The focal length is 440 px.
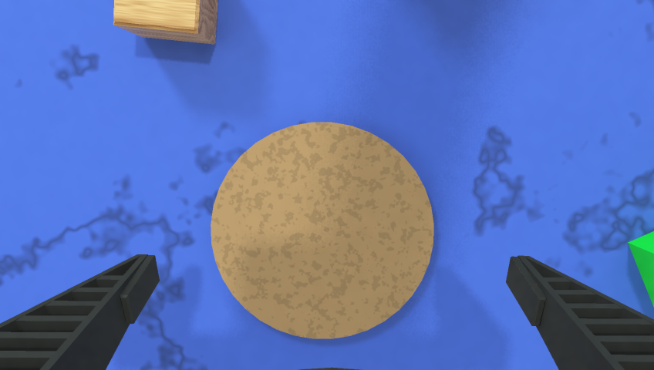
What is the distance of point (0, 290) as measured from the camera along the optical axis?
215 mm

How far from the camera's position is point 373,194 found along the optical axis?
0.201 m

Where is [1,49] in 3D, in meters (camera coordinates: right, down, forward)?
(-0.145, -0.060, 0.198)

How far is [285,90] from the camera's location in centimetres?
19.9

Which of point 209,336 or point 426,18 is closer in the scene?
point 426,18

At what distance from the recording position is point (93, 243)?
0.211m

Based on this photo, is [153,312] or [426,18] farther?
[153,312]

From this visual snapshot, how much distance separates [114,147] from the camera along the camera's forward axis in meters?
0.204

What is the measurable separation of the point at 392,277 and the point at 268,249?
2.35 inches

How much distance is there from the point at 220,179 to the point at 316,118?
0.053 m

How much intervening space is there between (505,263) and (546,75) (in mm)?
87

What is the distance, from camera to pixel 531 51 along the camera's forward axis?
0.195m

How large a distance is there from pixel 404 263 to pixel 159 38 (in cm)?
15.0

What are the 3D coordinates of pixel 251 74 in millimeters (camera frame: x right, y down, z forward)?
(-34, -49, 198)

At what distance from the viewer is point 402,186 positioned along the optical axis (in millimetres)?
200

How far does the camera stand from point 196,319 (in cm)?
21.6

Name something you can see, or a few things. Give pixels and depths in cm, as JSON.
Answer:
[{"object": "coaster", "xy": [321, 230], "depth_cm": 20.4}]
